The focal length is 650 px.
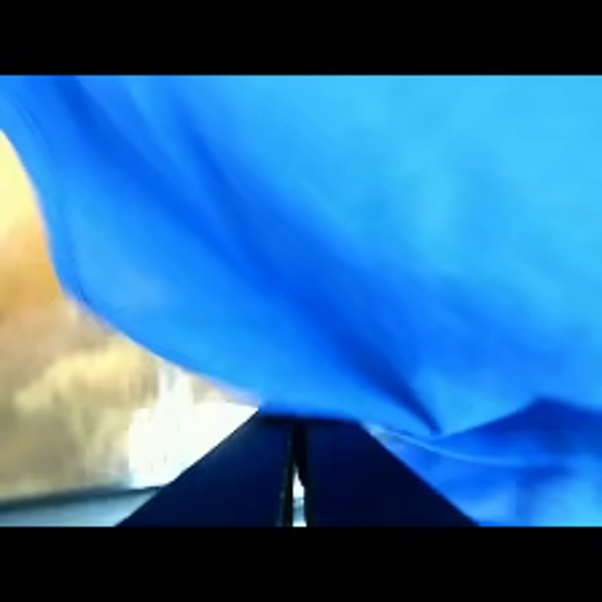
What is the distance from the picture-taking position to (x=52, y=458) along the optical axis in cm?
23.5

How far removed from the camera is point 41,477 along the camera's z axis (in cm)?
23.7

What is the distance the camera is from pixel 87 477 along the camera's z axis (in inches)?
9.43

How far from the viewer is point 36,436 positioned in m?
0.230
